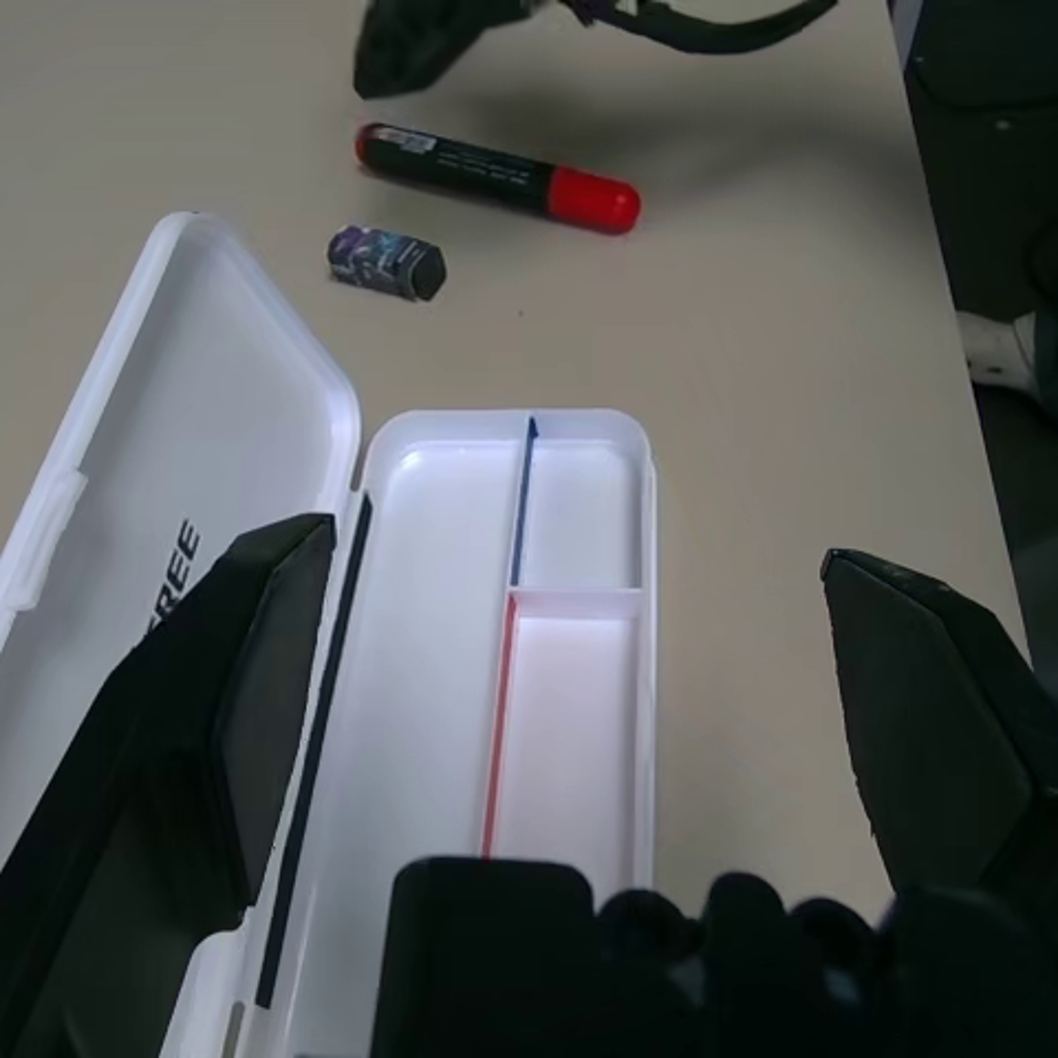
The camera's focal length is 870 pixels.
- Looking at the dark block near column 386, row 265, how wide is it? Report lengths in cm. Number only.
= 2
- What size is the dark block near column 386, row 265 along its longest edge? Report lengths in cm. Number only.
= 4
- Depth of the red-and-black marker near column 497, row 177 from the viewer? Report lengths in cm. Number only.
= 33
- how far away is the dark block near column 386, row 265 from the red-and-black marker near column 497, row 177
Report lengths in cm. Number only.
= 6
